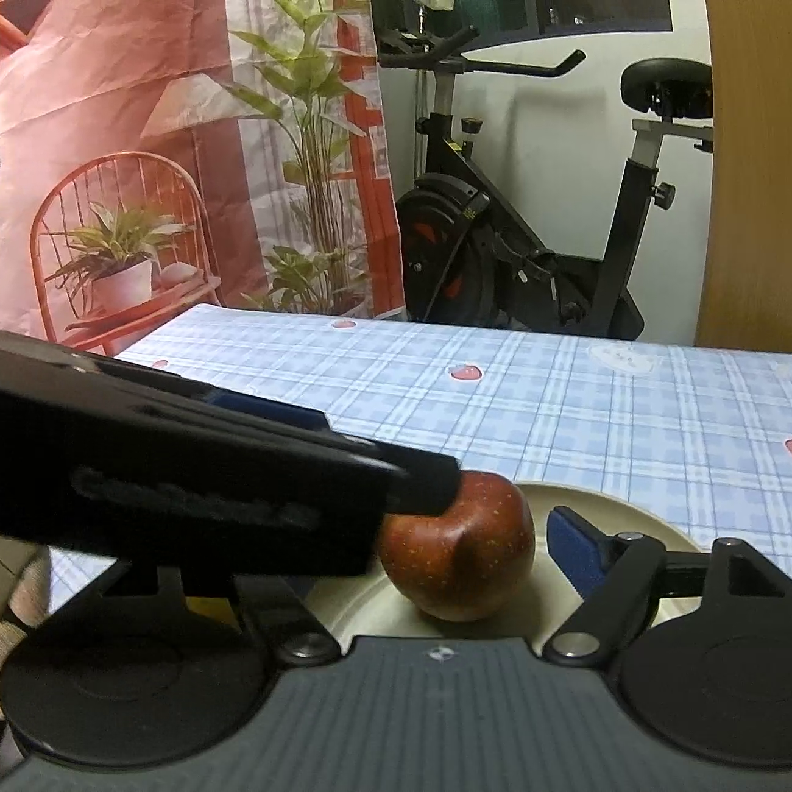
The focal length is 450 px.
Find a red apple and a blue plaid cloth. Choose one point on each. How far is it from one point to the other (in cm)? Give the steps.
Red apple: at (459, 565), depth ≈ 13.3 cm
Blue plaid cloth: at (679, 432), depth ≈ 26.8 cm
Difference across the image ≈ 15.5 cm
Depth difference = 26.8 - 13.3 = 13.5 cm
Distance = sqrt(difference across the image^2 + depth difference^2) = sqrt(15.5^2 + 13.5^2) = 20.6 cm
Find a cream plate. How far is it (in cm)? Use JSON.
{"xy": [351, 606], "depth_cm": 17.7}
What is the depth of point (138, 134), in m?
0.638
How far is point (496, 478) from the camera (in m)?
0.160
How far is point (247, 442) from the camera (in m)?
0.067
